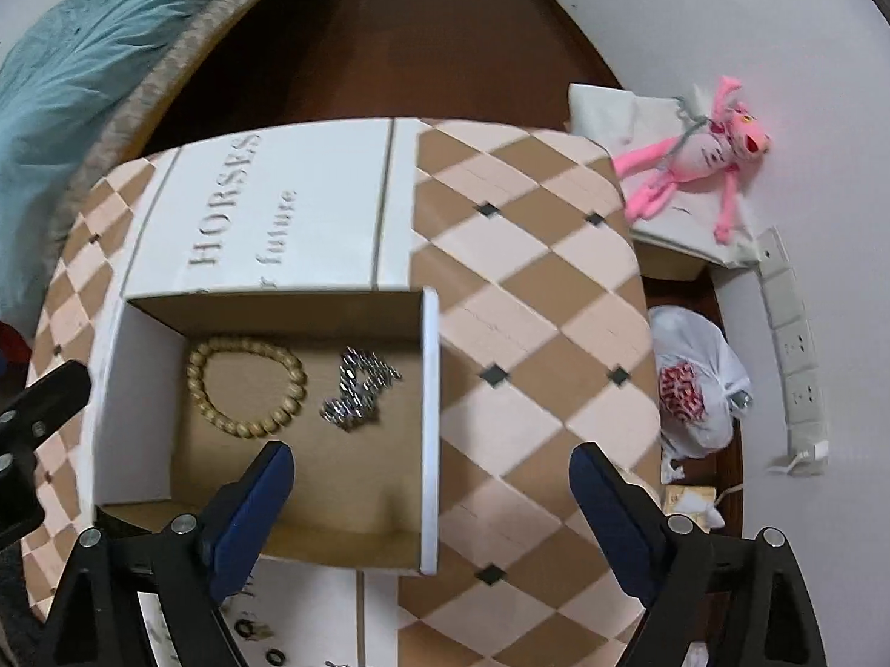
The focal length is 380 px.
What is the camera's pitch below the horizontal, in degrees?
Roughly 71°.
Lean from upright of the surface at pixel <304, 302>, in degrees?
Roughly 3°.
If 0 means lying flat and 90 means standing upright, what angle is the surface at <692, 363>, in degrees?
Roughly 40°.
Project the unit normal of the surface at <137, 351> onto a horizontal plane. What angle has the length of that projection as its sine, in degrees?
Roughly 89°.
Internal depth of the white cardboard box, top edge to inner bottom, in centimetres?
Roughly 6.9 cm.
